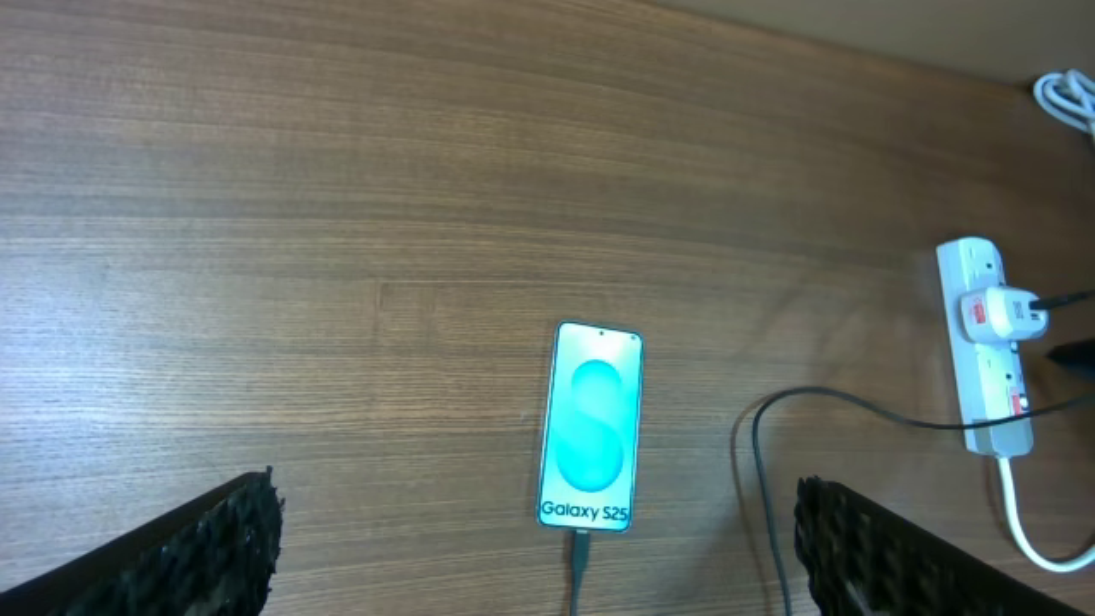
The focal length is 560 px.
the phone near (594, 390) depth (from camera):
16.2 in
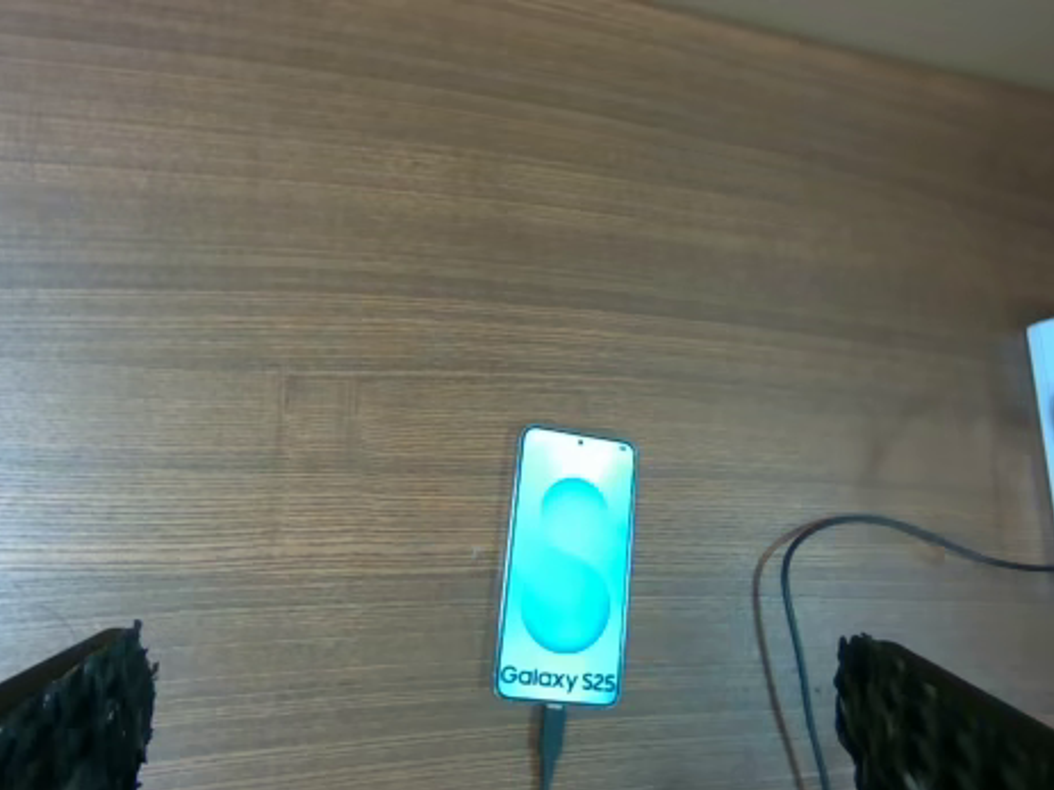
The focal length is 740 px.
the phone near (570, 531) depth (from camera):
16.0 in
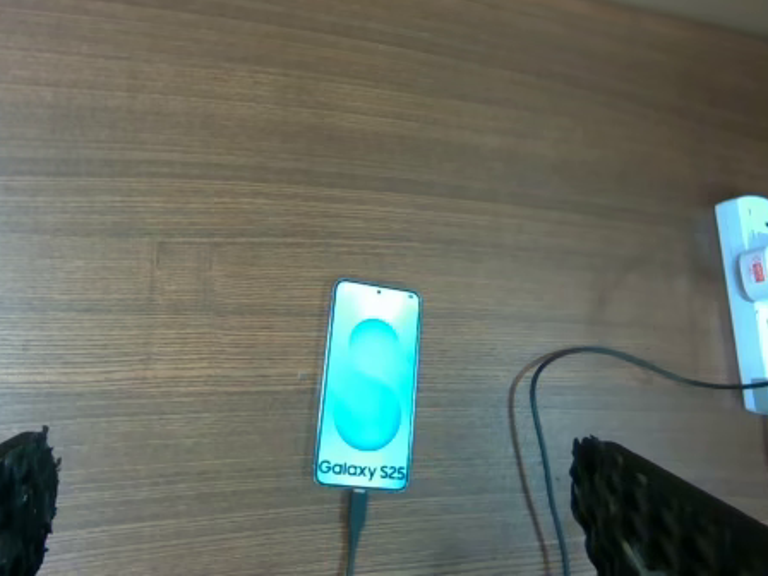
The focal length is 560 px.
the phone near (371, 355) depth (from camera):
16.1 in
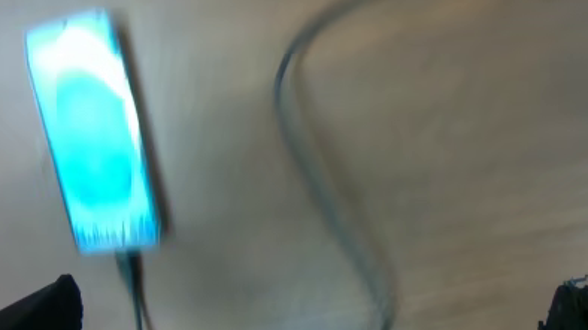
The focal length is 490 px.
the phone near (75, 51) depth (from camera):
11.9 in
